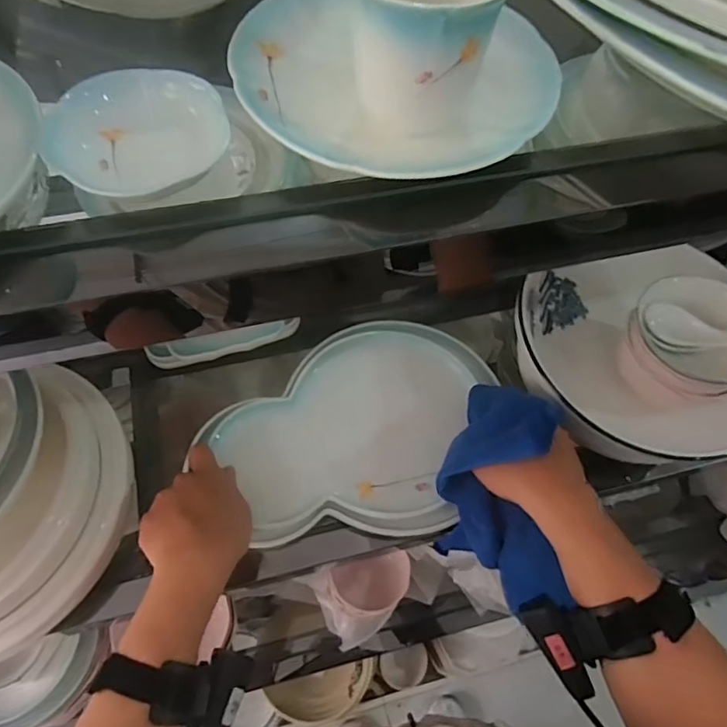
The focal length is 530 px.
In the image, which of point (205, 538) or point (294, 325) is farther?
point (294, 325)

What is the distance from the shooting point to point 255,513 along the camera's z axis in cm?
51.3

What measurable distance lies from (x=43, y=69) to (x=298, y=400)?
158.1 centimetres

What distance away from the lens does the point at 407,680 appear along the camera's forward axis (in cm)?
111.8

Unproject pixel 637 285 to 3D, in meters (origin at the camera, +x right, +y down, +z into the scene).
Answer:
(0.302, -0.086, 0.599)

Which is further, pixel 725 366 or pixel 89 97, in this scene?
pixel 725 366

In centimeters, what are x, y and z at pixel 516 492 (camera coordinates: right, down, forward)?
(12.7, 10.7, 45.0)

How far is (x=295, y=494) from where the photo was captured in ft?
1.723

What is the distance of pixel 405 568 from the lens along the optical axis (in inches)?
30.78

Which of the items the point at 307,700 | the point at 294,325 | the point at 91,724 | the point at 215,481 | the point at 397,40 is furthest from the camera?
the point at 307,700

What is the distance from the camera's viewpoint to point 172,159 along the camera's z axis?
0.916 feet

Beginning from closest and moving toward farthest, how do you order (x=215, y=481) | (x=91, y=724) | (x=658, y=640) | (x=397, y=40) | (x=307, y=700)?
(x=397, y=40) < (x=91, y=724) < (x=658, y=640) < (x=215, y=481) < (x=307, y=700)

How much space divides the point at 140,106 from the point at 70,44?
5.456 feet

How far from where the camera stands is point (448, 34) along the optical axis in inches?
9.39

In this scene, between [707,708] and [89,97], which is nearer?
[89,97]

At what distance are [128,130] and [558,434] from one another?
39.6 cm

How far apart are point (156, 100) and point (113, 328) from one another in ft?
0.864

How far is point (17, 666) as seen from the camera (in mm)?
645

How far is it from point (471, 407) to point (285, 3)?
0.389 meters

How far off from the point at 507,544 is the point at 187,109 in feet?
1.433

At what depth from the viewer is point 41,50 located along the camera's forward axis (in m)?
1.501

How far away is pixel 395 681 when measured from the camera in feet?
3.693

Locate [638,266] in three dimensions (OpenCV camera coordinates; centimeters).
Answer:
(31.1, -11.1, 61.5)
